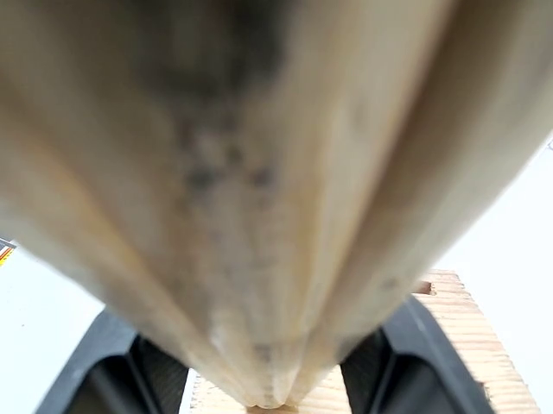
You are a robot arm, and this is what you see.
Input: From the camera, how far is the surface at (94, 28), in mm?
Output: approx. 35 mm
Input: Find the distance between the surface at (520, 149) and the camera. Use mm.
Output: approx. 43 mm
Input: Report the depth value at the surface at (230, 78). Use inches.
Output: approx. 1.4 in
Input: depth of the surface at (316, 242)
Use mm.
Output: approx. 48 mm
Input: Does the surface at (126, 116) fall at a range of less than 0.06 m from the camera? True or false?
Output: true
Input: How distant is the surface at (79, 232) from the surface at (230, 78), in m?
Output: approx. 0.037 m
